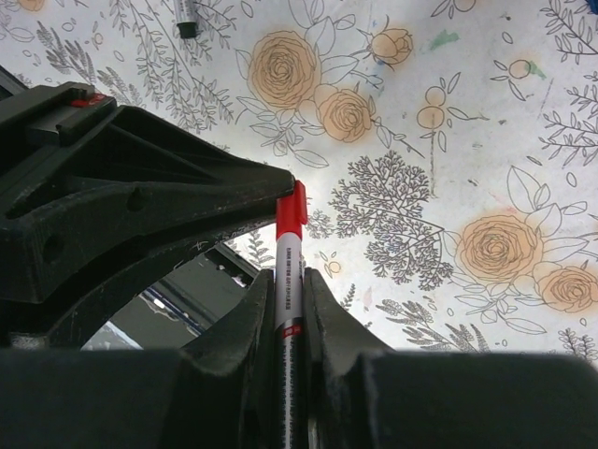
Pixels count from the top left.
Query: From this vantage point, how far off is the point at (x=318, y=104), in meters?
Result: 0.215
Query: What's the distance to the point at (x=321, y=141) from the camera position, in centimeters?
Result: 22.2
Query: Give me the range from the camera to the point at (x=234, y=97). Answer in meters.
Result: 0.229
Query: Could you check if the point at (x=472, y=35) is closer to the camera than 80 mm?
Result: nope
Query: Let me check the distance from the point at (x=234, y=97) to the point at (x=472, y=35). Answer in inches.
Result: 4.9
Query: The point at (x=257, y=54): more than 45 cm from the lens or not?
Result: nope
